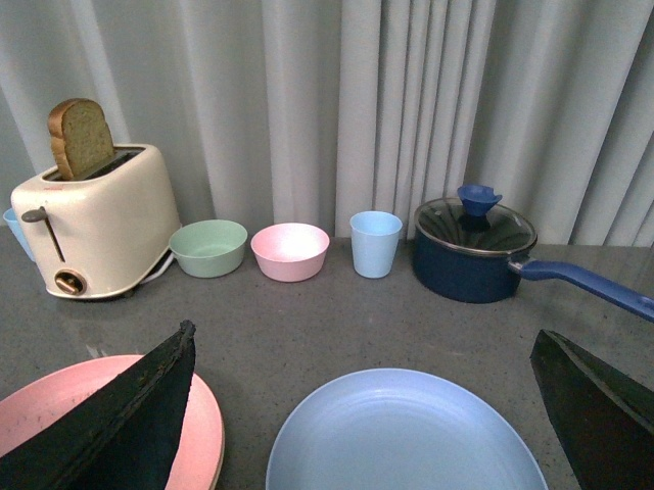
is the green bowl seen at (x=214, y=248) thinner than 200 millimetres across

yep

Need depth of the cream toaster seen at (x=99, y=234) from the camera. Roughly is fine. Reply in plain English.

The cream toaster seen at (x=99, y=234) has a depth from the camera of 494 millimetres.

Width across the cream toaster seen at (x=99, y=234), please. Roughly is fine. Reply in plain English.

The cream toaster seen at (x=99, y=234) is roughly 208 millimetres across.

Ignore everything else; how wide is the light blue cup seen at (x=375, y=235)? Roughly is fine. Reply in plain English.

Side to side, the width of the light blue cup seen at (x=375, y=235) is about 62 millimetres.

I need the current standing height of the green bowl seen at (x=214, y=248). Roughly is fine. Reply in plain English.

The green bowl seen at (x=214, y=248) stands 42 millimetres high.

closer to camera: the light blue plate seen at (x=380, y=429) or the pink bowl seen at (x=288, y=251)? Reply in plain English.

Of the light blue plate seen at (x=380, y=429) and the pink bowl seen at (x=288, y=251), the lower depth value goes to the light blue plate.

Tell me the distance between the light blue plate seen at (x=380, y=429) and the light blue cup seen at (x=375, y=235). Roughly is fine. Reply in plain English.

The real-world distance between the light blue plate seen at (x=380, y=429) and the light blue cup seen at (x=375, y=235) is approximately 256 millimetres.

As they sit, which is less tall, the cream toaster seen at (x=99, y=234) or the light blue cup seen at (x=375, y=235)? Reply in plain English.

The one that's less tall is the light blue cup.

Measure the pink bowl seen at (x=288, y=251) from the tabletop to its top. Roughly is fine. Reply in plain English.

The pink bowl seen at (x=288, y=251) stands 42 millimetres high.

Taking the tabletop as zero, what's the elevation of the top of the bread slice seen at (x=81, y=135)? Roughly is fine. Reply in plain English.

Measured up from the tabletop, the highest point of the bread slice seen at (x=81, y=135) is at 231 millimetres.

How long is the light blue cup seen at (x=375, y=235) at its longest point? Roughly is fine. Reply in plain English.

Measured along its longest side, the light blue cup seen at (x=375, y=235) is about 103 millimetres.

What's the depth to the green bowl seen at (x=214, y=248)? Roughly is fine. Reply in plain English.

The camera sees the green bowl seen at (x=214, y=248) at a depth of 659 millimetres.

